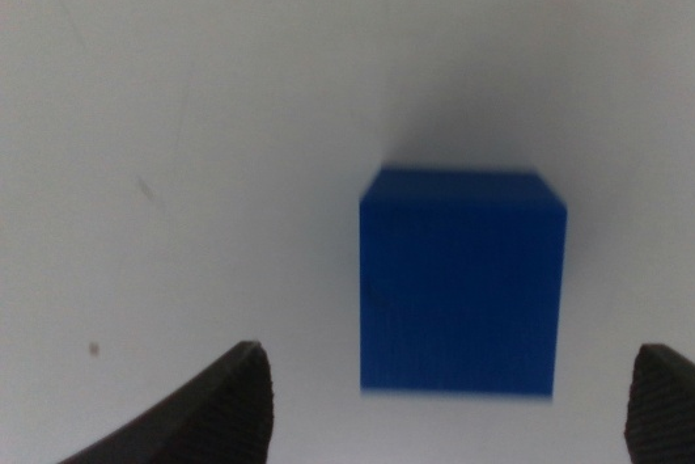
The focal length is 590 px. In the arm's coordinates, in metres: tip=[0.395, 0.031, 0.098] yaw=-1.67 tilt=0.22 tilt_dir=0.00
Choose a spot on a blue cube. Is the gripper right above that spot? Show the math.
Blue cube: at (463, 228)
Where the gripper would land: (444, 345)
Offset right in the picture ≈ 0.004 m
Offset up in the picture ≈ 0.031 m
Picture right, in the arm's axes = (cos(yaw), sin(yaw)) = (cos(-1.67), sin(-1.67)) = (-0.099, -0.995)
Picture up, in the arm's axes = (-sin(yaw), cos(yaw)) = (0.995, -0.099)
Move = offset right × picture right + offset up × picture up = 0.004 × (-0.099, -0.995) + 0.031 × (0.995, -0.099) = (0.030, -0.007) m
Goal = tip + move = (0.395, 0.031) + (0.030, -0.007) = (0.425, 0.024) m
Distance to move = √(0.030² + (-0.007)²) = 0.031 m
Lined up (within 0.02 m)? 0.031 ≥ 0.02, so no
